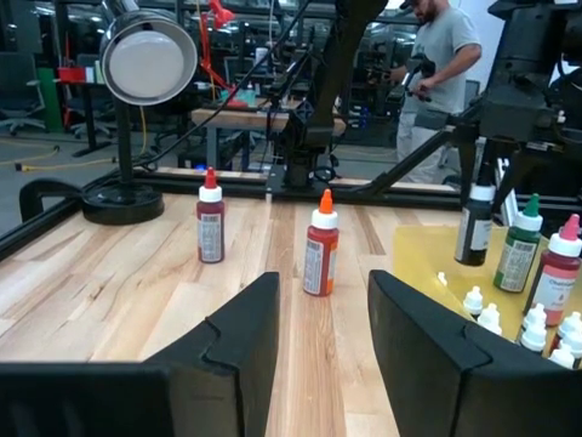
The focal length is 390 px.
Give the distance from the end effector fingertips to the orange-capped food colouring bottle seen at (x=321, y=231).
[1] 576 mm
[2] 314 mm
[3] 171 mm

[2] 314 mm

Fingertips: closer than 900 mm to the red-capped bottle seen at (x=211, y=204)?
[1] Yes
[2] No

[1] Yes

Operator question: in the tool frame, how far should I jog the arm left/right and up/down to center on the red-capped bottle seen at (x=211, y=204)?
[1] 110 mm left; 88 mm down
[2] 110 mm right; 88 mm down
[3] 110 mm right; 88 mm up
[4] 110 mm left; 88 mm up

[1] 110 mm left; 88 mm down

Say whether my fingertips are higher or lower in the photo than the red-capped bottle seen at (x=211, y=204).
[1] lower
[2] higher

[1] lower

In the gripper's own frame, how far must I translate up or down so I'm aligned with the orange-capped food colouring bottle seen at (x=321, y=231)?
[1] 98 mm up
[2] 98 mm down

[2] 98 mm down

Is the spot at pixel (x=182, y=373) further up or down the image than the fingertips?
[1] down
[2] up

[1] down

